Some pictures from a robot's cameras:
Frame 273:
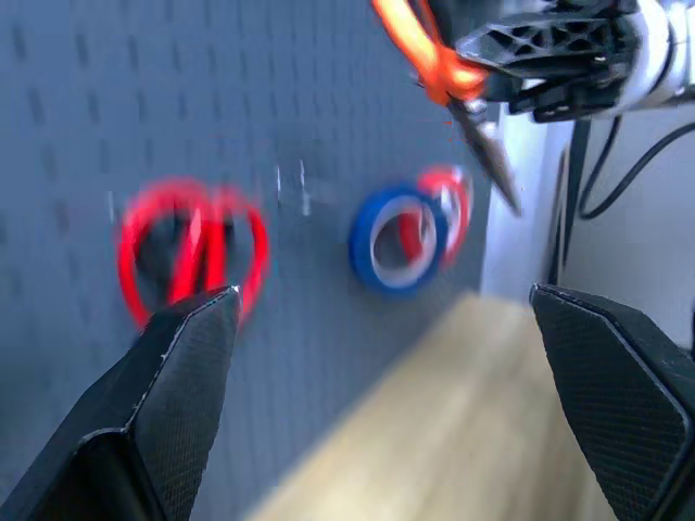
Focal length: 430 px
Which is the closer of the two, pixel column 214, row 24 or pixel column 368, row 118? Pixel column 214, row 24.
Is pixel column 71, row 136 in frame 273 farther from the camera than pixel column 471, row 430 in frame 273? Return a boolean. False
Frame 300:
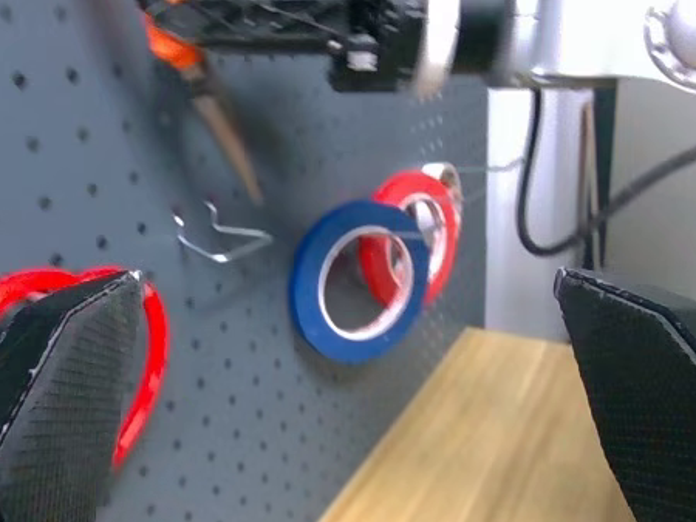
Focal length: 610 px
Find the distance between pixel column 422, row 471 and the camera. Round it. 20 in.
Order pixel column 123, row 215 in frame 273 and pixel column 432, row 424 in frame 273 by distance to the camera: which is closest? Pixel column 123, row 215 in frame 273.
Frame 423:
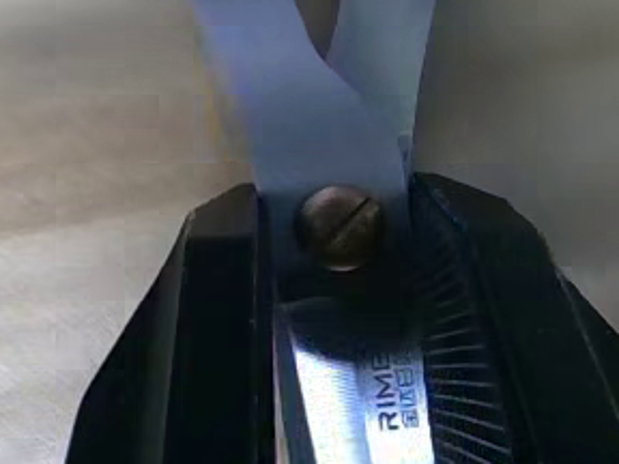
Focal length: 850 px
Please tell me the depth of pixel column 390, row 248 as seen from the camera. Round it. 4 in.
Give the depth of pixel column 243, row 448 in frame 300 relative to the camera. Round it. 15 in.
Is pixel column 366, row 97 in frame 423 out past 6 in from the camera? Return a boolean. False
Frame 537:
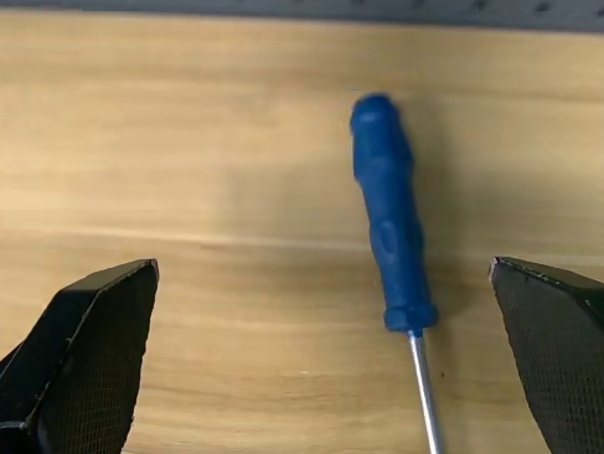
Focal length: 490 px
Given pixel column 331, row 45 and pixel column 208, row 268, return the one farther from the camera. Pixel column 331, row 45.
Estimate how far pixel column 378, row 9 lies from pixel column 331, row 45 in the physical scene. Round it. 1 in.
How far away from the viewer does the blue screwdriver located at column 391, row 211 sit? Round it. 7 in.
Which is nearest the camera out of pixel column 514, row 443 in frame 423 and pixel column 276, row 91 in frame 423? Pixel column 514, row 443 in frame 423.
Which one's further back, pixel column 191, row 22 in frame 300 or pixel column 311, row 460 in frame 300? Pixel column 311, row 460 in frame 300.
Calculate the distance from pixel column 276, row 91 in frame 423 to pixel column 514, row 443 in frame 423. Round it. 2 in.
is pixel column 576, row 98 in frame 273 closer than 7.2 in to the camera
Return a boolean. False
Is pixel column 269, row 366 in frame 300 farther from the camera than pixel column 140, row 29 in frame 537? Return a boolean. True
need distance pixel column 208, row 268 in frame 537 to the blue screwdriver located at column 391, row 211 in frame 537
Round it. 3 in.
